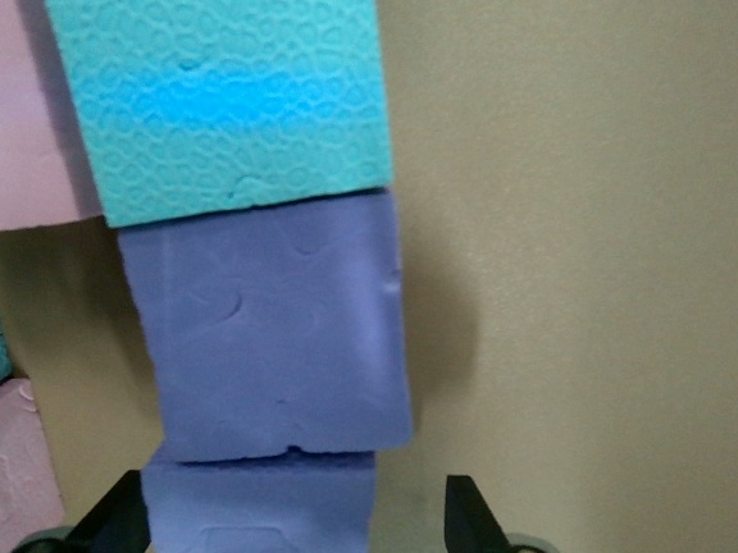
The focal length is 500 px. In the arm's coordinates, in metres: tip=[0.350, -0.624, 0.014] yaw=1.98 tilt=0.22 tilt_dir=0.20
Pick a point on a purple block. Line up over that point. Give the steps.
Purple block: at (269, 306)
Where the gripper would land: (300, 500)
Gap right in the picture ~ 0.000 m
Gap up in the picture ~ 0.077 m
Picture right, in the arm's axes = (cos(yaw), sin(yaw)) = (cos(1.98), sin(1.98)) = (-0.398, 0.917)
Picture up, in the arm's axes = (-sin(yaw), cos(yaw)) = (-0.917, -0.398)
Move = gap right * picture right + gap up * picture up = 0.000 * (-0.398, 0.917) + 0.077 * (-0.917, -0.398) = (-0.071, -0.031) m
Target = tip + move = (0.350, -0.624) + (-0.071, -0.031) = (0.279, -0.655) m
Distance to move = sqrt((-0.071)**2 + (-0.031)**2) = 0.077 m
Lined up before moving (within 0.02 m)? 0.077 >= 0.02, so no
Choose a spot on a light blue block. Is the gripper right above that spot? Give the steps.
Light blue block: at (218, 105)
Where the gripper would land: (300, 500)
Gap right in the picture ~ -0.007 m
Gap up in the picture ~ 0.117 m
Picture right, in the arm's axes = (cos(yaw), sin(yaw)) = (cos(1.98), sin(1.98)) = (-0.398, 0.917)
Picture up, in the arm's axes = (-sin(yaw), cos(yaw)) = (-0.917, -0.398)
Move = gap right * picture right + gap up * picture up = -0.007 * (-0.398, 0.917) + 0.117 * (-0.917, -0.398) = (-0.105, -0.053) m
Target = tip + move = (0.350, -0.624) + (-0.105, -0.053) = (0.245, -0.677) m
Distance to move = sqrt((-0.105)**2 + (-0.053)**2) = 0.118 m
Lined up (within 0.02 m)? 0.118 >= 0.02, so no
